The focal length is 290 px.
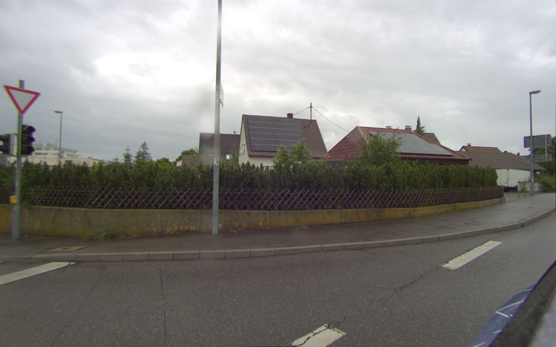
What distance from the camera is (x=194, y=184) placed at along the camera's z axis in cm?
808

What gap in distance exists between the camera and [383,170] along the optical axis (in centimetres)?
925

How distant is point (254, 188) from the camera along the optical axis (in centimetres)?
797

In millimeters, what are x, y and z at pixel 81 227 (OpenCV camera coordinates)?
(-5209, 1502, 7781)

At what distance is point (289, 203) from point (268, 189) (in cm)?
80

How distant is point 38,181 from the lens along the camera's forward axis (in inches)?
346

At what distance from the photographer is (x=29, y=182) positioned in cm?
870

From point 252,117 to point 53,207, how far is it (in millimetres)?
26515

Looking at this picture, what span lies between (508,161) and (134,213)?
41.6 meters

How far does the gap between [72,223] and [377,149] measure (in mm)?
12521

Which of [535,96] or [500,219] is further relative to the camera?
[535,96]

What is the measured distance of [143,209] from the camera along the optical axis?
7798 millimetres

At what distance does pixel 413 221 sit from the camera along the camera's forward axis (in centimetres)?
865

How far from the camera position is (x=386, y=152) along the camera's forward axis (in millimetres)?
13779

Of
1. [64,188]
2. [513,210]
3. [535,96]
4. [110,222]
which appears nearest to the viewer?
[110,222]

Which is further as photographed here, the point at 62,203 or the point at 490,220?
the point at 490,220

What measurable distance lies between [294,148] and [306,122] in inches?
872

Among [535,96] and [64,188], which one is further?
[535,96]

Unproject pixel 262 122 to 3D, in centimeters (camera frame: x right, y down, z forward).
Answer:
(-135, -533, 3331)

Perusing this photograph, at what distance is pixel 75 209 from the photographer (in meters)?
7.87

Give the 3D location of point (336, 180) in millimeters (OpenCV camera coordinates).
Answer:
(1913, 288, 8776)

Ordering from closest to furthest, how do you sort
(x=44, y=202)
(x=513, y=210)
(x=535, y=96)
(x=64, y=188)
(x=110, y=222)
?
1. (x=110, y=222)
2. (x=64, y=188)
3. (x=44, y=202)
4. (x=513, y=210)
5. (x=535, y=96)

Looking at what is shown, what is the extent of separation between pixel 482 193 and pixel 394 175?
20.2 ft
